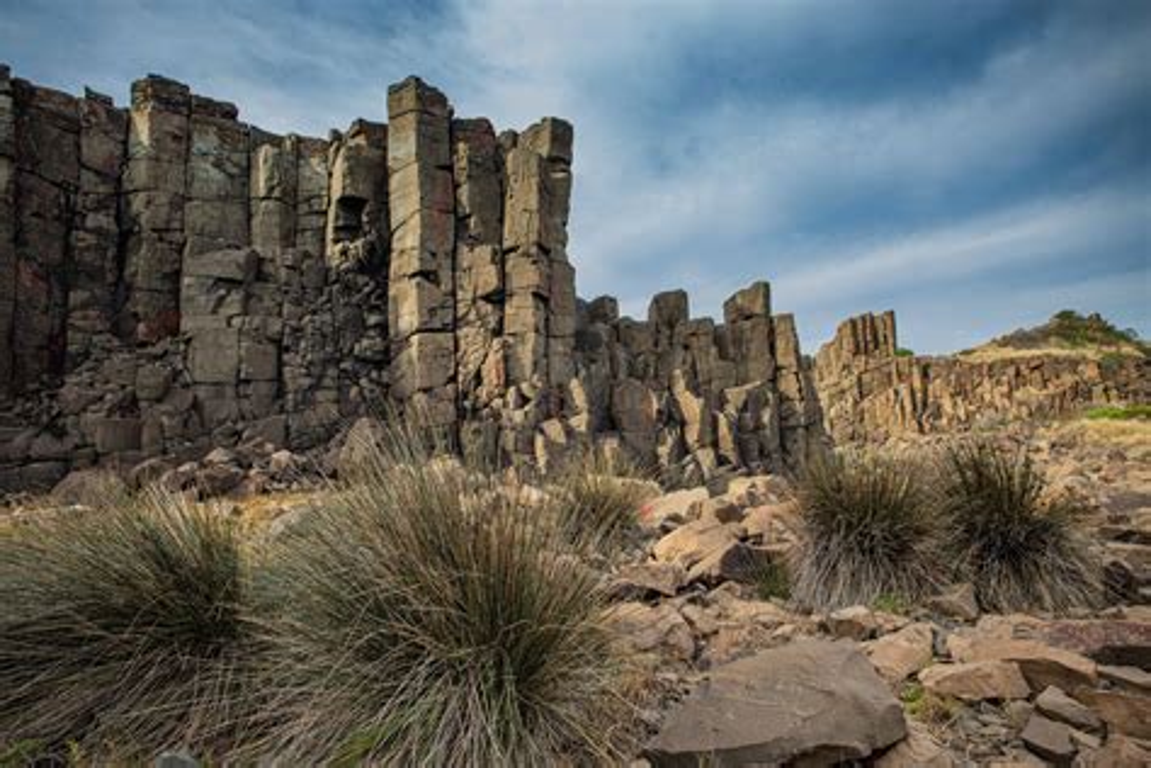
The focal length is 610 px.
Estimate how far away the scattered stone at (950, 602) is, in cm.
396.3
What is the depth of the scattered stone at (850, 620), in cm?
360.9
